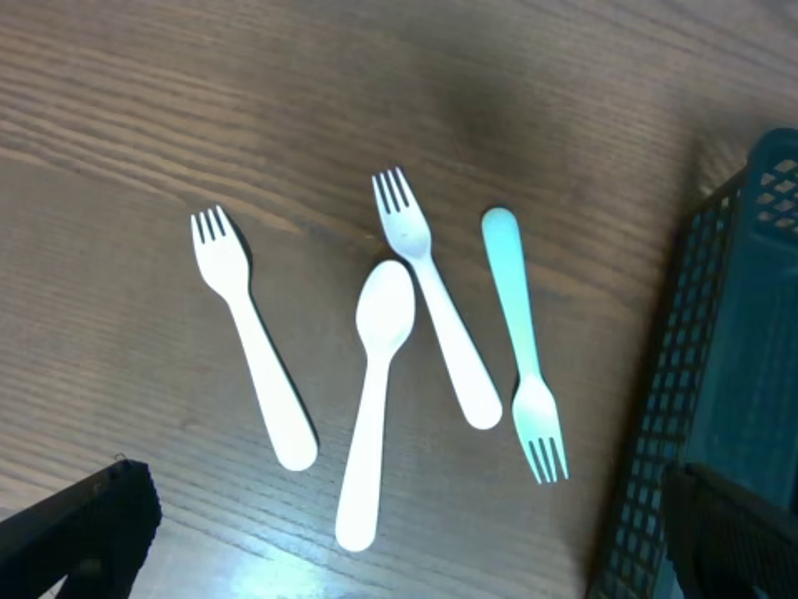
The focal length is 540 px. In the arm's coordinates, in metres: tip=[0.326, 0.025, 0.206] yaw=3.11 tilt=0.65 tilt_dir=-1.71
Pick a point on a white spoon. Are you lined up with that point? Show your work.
White spoon: at (386, 300)
Spot straight below the gripper: (368, 431)
Error right in the image ≈ 0.010 m
Error up in the image ≈ 0.074 m
Image right, in the arm's axes = (cos(yaw), sin(yaw)) = (cos(3.11), sin(3.11)) = (-1.000, 0.032)
Image up, in the arm's axes = (-sin(yaw), cos(yaw)) = (-0.032, -1.000)
Move = error right * image right + error up * image up = 0.010 * (-1.000, 0.032) + 0.074 * (-0.032, -1.000) = (-0.012, -0.074) m
Target = tip + move = (0.326, 0.025) + (-0.012, -0.074) = (0.314, -0.049) m
Distance to move = sqrt((-0.012)^2 + (-0.074)^2) = 0.075 m
Lined up (within 0.02 m)? 0.075 >= 0.02, so no
